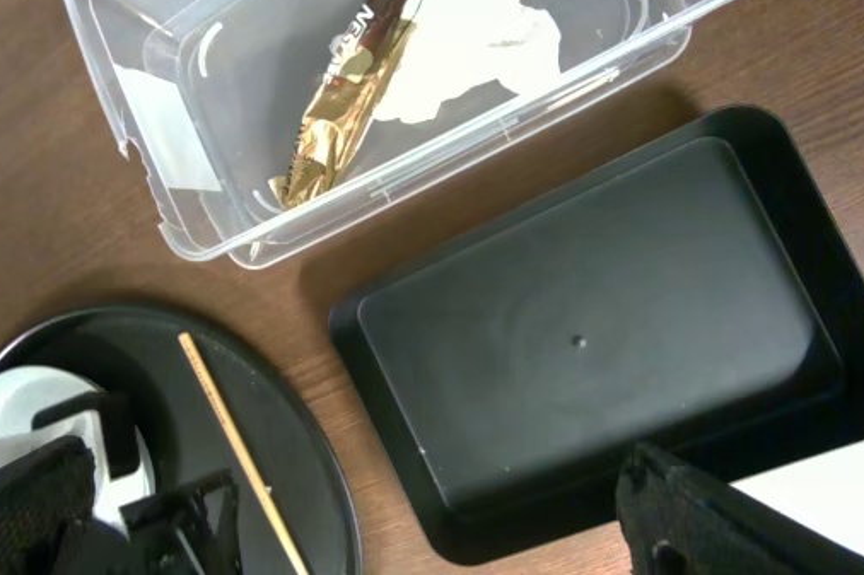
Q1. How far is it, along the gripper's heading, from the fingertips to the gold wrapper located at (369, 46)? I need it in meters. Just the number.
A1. 0.25

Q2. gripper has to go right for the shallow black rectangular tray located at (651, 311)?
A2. yes

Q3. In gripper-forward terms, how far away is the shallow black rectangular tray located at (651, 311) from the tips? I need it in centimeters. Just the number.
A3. 22

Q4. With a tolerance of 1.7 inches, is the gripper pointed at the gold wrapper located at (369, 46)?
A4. no

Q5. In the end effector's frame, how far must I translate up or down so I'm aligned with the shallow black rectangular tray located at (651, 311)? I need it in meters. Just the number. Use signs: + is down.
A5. 0.09

